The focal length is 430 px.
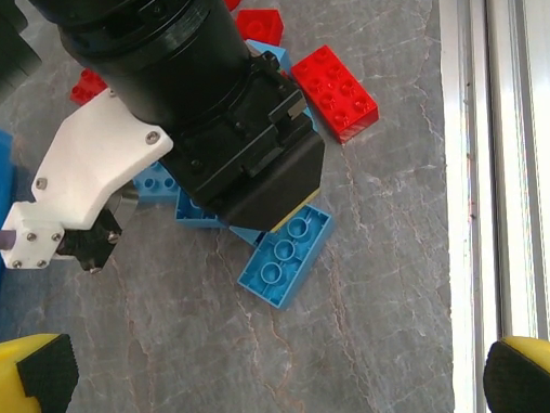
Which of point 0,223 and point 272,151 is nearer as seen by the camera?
point 272,151

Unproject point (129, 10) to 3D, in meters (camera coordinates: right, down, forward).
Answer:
(-0.044, -0.060, 0.128)

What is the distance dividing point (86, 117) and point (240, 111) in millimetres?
67

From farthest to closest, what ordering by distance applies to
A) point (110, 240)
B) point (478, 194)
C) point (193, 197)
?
1. point (478, 194)
2. point (110, 240)
3. point (193, 197)

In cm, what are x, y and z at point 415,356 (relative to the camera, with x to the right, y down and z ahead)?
(8.1, 8.6, 24.6)

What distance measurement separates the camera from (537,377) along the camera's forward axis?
0.253ft

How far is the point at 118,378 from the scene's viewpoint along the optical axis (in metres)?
0.291

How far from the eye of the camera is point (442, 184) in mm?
268

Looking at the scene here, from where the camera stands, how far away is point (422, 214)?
0.876 ft

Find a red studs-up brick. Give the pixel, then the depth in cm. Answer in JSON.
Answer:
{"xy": [335, 94], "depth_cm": 28.6}

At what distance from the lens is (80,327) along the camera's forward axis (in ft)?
1.018

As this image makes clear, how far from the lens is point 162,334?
0.291 m

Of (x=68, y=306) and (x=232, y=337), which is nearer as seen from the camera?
(x=232, y=337)

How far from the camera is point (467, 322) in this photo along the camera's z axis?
0.800 ft

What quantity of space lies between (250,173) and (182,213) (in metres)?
0.126

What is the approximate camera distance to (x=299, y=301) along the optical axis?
27.3cm

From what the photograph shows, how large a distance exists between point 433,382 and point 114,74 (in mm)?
225
